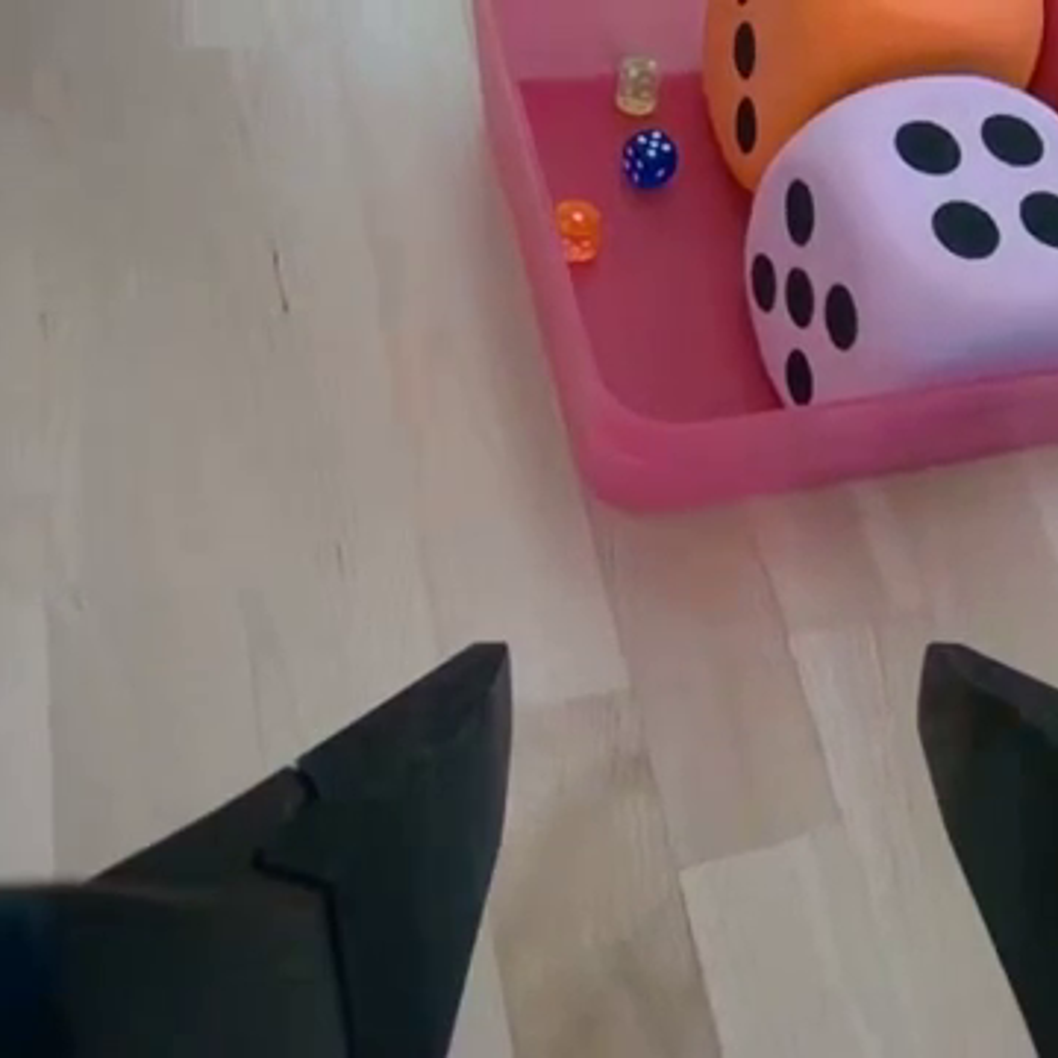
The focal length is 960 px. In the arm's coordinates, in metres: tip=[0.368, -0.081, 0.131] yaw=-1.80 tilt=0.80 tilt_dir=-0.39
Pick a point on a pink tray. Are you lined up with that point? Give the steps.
Pink tray: pixel (686, 436)
Going straight down, the gripper lands at: (584, 840)
Gap right in the picture ~ 0.017 m
Gap up in the picture ~ 0.087 m
Picture right, in the arm's axes = (cos(yaw), sin(yaw)) = (cos(-1.80), sin(-1.80)) = (-0.227, -0.974)
Picture up, in the arm's axes = (-sin(yaw), cos(yaw)) = (0.974, -0.227)
Move = gap right * picture right + gap up * picture up = 0.017 * (-0.227, -0.974) + 0.087 * (0.974, -0.227) = (0.081, -0.036) m
Goal = tip + move = (0.368, -0.081) + (0.081, -0.036) = (0.449, -0.117) m
Distance to move = sqrt(0.081**2 + (-0.036)**2) = 0.089 m
Lined up (within 0.02 m)? 0.089 >= 0.02, so no
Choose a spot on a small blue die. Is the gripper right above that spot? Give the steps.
Small blue die: pixel (648, 151)
Going straight down, the gripper lands at: (584, 840)
Gap right in the picture ~ 0.013 m
Gap up in the picture ~ 0.216 m
Picture right, in the arm's axes = (cos(yaw), sin(yaw)) = (cos(-1.80), sin(-1.80)) = (-0.227, -0.974)
Picture up, in the arm's axes = (-sin(yaw), cos(yaw)) = (0.974, -0.227)
Move = gap right * picture right + gap up * picture up = 0.013 * (-0.227, -0.974) + 0.216 * (0.974, -0.227) = (0.207, -0.062) m
Goal = tip + move = (0.368, -0.081) + (0.207, -0.062) = (0.575, -0.143) m
Distance to move = sqrt(0.207**2 + (-0.062)**2) = 0.216 m
Lined up (within 0.02 m)? 0.216 >= 0.02, so no
